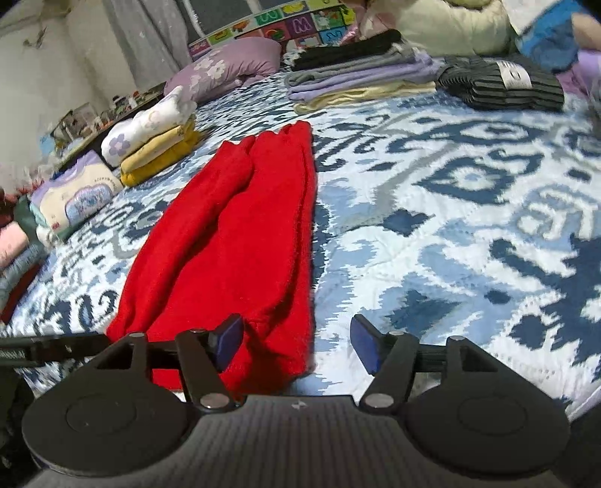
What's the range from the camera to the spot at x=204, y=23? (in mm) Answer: The spot at x=204, y=23 sits about 1297 millimetres away.
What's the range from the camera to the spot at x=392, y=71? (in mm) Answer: The spot at x=392, y=71 sits about 389 millimetres away.
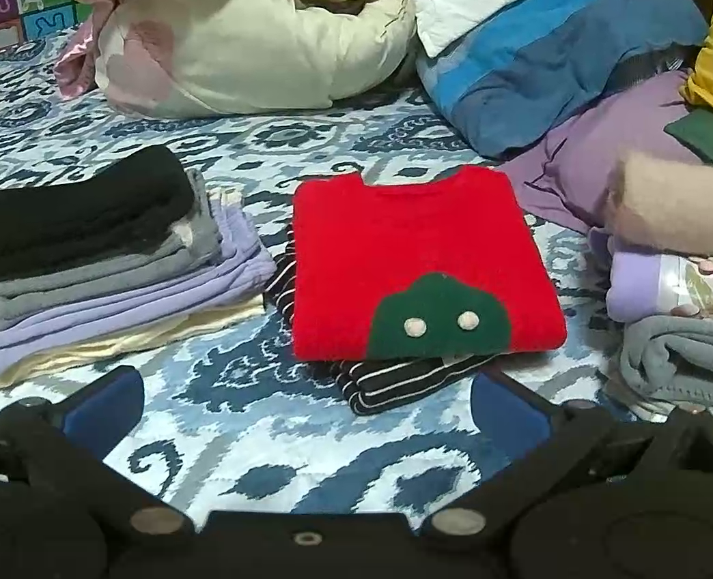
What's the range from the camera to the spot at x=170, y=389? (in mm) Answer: The spot at x=170, y=389 sits about 367 millimetres away.
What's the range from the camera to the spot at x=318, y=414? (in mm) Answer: The spot at x=318, y=414 sits about 356 millimetres away.
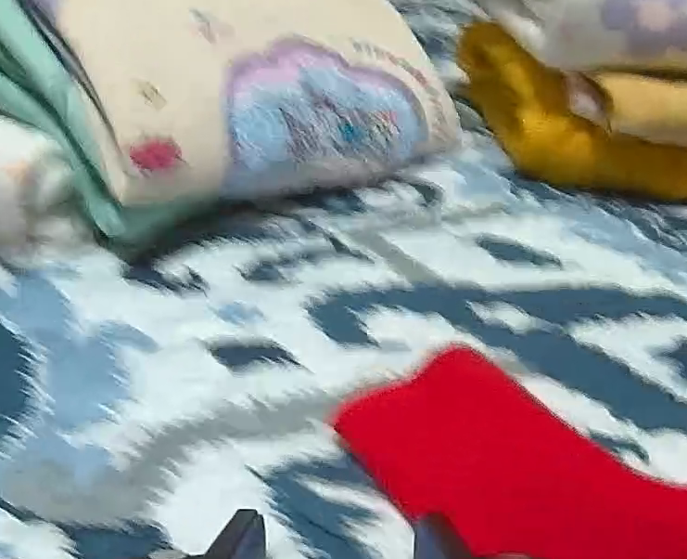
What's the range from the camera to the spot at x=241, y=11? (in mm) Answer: The spot at x=241, y=11 sits about 326 millimetres away.
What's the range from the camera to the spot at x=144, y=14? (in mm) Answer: The spot at x=144, y=14 sits about 282 millimetres away.
